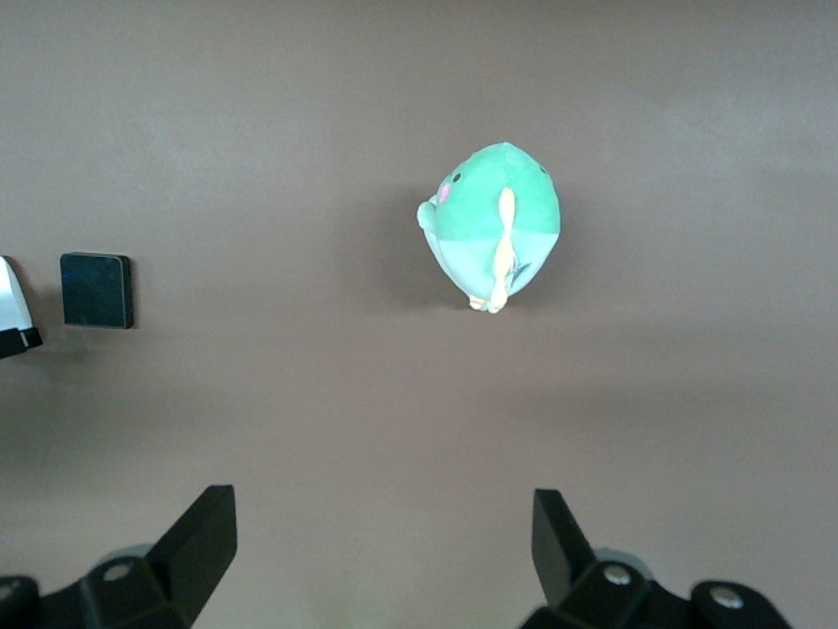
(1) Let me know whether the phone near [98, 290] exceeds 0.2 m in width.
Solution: No
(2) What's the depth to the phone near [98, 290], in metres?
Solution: 0.577
